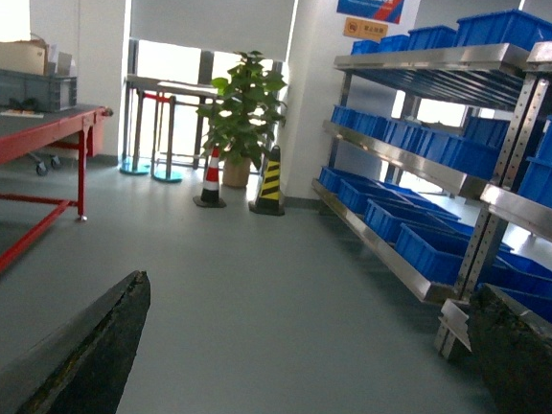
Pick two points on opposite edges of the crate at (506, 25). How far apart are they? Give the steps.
Real size ≈ 13.1 cm
Endpoints: (505, 43), (507, 10)
Size in pixels = sqrt((507 - 505)^2 + (43 - 10)^2) = 33 px
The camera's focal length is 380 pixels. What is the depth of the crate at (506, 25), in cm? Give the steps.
Depth = focal length * real size / size in pixels = 380 * 13.1 / 33 = 150.8 cm
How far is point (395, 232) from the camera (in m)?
2.30
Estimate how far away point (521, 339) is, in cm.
7.5
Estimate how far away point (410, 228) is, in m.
2.22
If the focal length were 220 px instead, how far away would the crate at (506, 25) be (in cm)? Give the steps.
Depth = focal length * real size / size in pixels = 220 * 13.1 / 33 = 87.3 cm
